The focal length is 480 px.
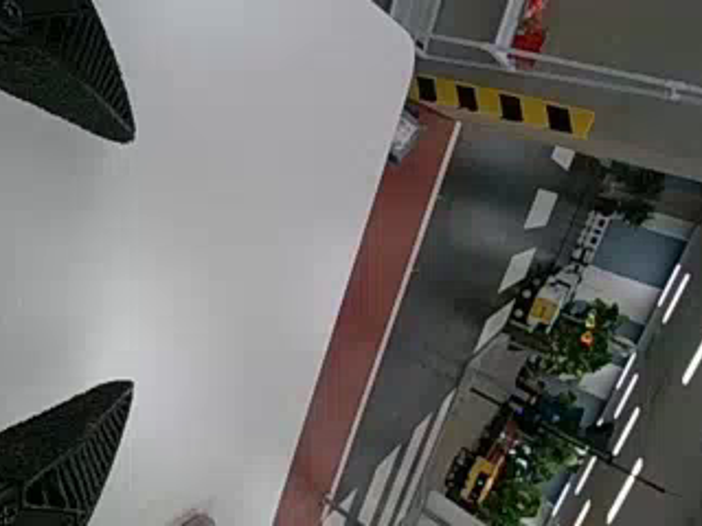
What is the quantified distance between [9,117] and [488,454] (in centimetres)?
990.2

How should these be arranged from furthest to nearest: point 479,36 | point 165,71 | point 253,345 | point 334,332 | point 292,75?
1. point 334,332
2. point 479,36
3. point 253,345
4. point 292,75
5. point 165,71

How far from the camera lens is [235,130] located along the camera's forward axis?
0.320 metres

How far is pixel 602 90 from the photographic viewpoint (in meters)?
1.754

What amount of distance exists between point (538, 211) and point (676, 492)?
3.655 metres

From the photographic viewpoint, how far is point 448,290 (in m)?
4.255

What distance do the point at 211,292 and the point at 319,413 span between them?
2.605 m

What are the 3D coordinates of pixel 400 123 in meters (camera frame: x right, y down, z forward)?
(0.206, -0.592, 2.030)

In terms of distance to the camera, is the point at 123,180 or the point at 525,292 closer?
the point at 123,180

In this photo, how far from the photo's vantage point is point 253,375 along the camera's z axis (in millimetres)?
454

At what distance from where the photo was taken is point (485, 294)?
577.5cm

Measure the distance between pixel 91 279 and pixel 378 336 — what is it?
116.79 inches

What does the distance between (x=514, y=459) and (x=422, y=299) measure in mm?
7185

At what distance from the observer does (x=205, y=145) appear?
0.992 ft

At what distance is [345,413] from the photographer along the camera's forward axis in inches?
125.76

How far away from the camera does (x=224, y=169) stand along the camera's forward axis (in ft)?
1.066

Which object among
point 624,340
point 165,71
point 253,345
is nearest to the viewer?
point 165,71

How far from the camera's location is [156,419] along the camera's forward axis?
362 millimetres

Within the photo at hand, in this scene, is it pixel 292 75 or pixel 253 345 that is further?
pixel 253 345

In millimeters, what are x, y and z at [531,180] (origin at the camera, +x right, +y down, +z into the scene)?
(2055, -940, 5540)

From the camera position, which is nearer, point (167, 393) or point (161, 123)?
point (161, 123)

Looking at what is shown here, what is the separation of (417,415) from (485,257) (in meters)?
1.815

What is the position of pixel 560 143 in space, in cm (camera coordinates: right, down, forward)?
(97.5, -56.0, 227.2)
